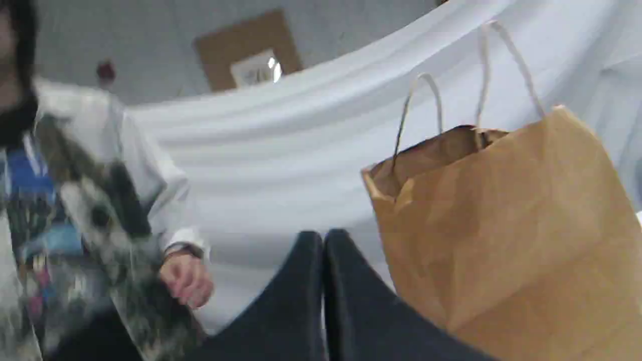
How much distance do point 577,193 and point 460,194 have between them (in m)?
0.107

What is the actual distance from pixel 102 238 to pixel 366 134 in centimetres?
75.4

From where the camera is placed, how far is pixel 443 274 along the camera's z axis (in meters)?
0.364

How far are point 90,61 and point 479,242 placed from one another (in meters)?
3.089

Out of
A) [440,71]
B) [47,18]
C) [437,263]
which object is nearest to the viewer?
[437,263]

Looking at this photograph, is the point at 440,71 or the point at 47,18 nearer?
the point at 440,71

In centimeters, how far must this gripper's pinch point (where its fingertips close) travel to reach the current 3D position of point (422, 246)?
26.5

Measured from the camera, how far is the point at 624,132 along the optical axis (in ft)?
4.162

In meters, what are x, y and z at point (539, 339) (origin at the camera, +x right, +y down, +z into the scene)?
(0.185, 0.153, 0.376)

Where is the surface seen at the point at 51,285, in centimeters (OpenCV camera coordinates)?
(-37.9, 18.8, 65.3)

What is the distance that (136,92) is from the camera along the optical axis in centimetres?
294.2

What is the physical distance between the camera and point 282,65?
3002 millimetres

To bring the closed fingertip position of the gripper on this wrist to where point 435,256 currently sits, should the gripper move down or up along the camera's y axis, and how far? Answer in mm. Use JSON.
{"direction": "down", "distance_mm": 53}

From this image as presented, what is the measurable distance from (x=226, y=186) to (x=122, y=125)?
0.508 metres

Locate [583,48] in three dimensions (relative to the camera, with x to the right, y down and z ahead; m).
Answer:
(0.717, -0.283, 1.222)

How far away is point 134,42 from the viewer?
2.949 m

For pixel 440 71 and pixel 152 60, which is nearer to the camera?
pixel 440 71

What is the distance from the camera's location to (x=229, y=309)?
1251 mm

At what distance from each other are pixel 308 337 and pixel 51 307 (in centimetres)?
71.8

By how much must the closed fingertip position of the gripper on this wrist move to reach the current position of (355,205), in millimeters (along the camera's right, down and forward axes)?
(109, 114, 1135)

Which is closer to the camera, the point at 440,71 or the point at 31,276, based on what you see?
the point at 31,276

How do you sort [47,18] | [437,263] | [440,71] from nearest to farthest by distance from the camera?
[437,263] → [440,71] → [47,18]

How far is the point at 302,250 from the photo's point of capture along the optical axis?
4.04 inches

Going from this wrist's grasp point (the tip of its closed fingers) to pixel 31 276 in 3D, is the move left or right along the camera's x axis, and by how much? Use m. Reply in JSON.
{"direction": "left", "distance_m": 0.402}

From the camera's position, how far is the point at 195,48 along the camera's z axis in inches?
116.99

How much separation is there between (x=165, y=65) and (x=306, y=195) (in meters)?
2.068

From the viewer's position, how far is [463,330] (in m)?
0.366
